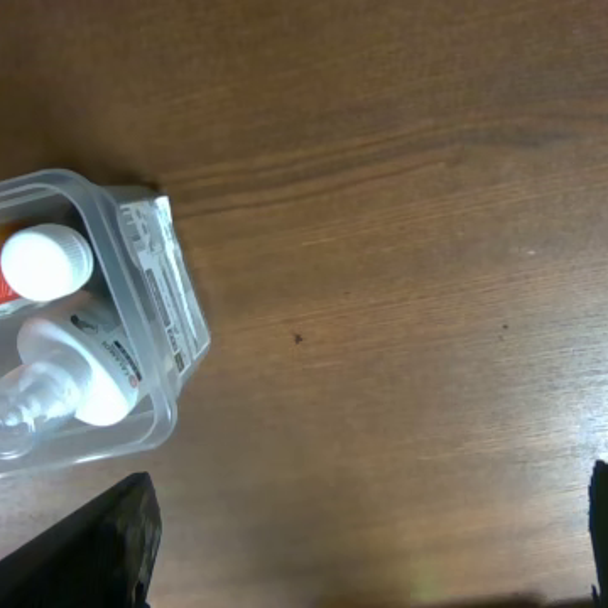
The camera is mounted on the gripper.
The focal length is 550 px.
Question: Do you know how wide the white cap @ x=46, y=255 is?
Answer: 3.6cm

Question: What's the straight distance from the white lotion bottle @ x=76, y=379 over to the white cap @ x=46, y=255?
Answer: 5.6cm

